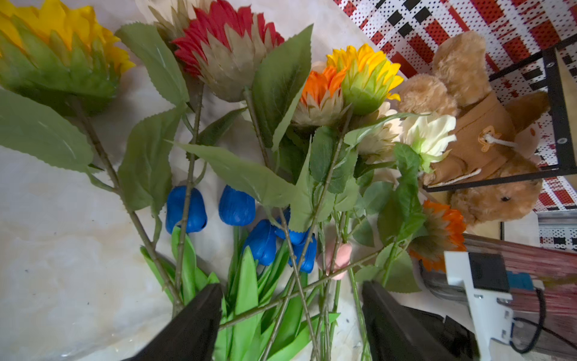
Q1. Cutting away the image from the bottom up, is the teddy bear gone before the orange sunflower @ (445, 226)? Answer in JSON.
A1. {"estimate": "no"}

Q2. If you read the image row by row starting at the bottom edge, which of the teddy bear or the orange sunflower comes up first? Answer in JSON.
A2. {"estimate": "the orange sunflower"}

